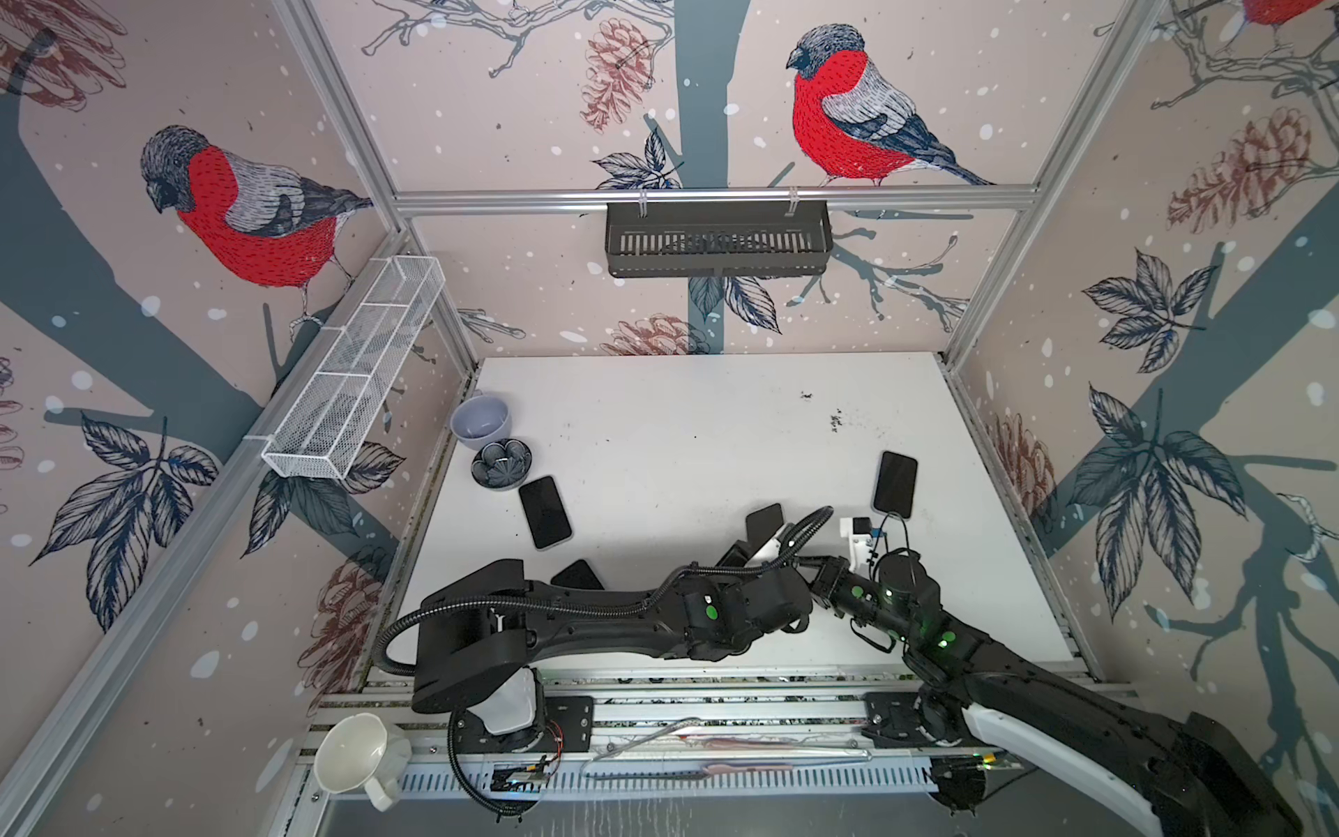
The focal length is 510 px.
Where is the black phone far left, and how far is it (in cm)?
(549, 524), 95.8 cm
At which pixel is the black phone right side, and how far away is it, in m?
(895, 487), 0.988 m
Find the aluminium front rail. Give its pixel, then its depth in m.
(796, 736), 0.737 m
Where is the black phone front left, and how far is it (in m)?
(578, 573), 0.894 m
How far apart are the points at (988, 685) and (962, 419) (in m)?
0.69
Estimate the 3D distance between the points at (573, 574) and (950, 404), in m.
0.90
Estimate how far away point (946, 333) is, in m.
1.25
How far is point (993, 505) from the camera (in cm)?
99.6
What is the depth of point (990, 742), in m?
0.62
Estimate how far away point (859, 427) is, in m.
1.12
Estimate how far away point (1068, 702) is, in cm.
51.6
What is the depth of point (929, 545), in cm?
94.0
